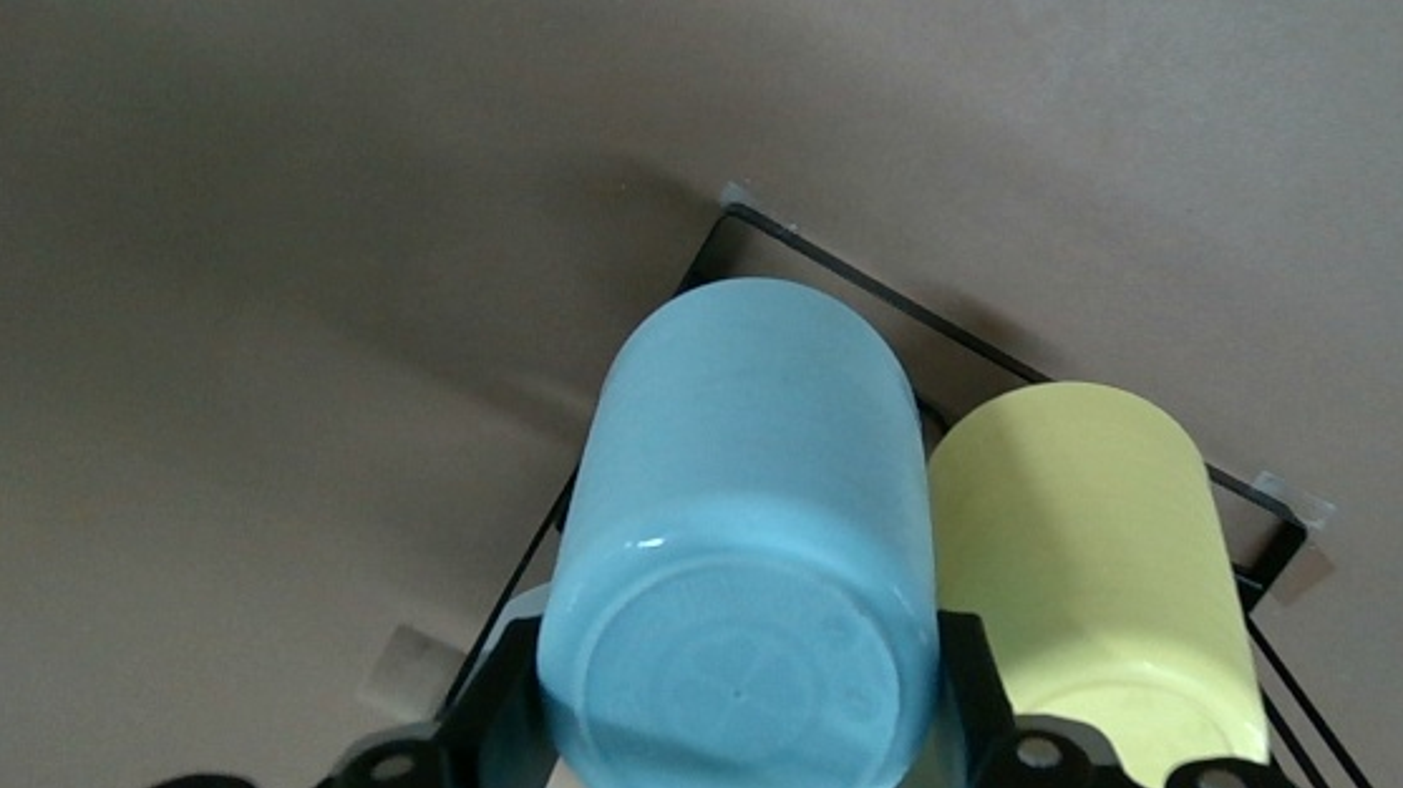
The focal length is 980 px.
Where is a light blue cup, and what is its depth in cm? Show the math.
Pixel: (736, 650)
Endpoints: (557, 566), (930, 566)
Span in the image = 930 − 557 = 373 px
Real span ≈ 5.4 cm
Distance from the camera = focal length × real span ÷ span in the image = 980 × 5.4 ÷ 373 = 14.2 cm
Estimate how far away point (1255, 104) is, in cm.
30.6
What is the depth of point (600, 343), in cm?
33.3
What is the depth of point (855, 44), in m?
0.303
